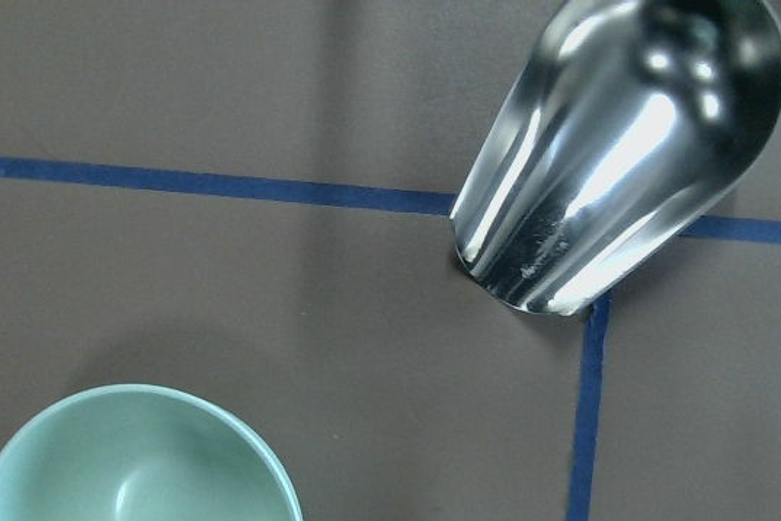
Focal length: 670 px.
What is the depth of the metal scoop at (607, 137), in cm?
27.8
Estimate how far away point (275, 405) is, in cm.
31.7
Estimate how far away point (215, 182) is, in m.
0.316
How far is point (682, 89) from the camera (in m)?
0.270
